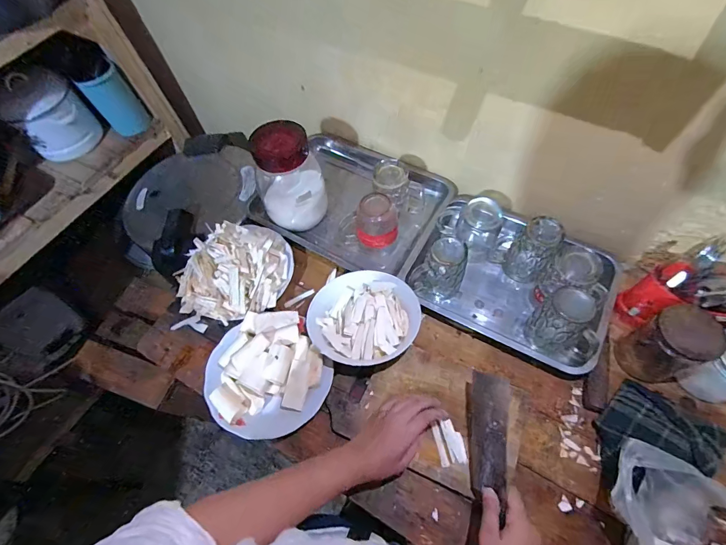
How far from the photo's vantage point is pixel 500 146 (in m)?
0.644

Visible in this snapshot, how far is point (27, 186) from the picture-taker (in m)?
0.986

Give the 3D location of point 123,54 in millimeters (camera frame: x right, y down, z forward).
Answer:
(-613, -556, 926)

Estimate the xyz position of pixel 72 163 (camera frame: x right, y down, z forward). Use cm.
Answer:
(-83.5, -31.4, 104.1)

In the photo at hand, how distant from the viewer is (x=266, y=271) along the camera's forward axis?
0.670 m

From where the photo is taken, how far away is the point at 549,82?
0.523 m

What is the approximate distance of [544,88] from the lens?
0.535m

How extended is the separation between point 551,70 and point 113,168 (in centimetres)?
110.1

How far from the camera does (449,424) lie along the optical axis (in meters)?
0.560

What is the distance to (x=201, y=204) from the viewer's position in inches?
39.75

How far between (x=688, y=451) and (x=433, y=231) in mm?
498

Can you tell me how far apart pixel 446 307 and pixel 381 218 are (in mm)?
204

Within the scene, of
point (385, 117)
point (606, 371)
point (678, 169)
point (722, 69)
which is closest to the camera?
point (722, 69)

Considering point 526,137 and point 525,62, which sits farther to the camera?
point 526,137

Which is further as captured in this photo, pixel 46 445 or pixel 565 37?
pixel 46 445

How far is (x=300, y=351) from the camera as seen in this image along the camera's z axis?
0.616 metres

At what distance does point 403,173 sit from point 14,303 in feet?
3.637

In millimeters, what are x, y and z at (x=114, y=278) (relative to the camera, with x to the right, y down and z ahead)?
(-862, 20, 1258)

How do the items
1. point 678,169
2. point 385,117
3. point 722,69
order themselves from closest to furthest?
1. point 722,69
2. point 678,169
3. point 385,117

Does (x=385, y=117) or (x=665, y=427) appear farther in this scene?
(x=385, y=117)

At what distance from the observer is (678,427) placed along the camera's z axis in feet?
1.691

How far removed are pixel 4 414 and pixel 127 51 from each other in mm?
1095

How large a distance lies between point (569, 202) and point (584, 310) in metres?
0.224
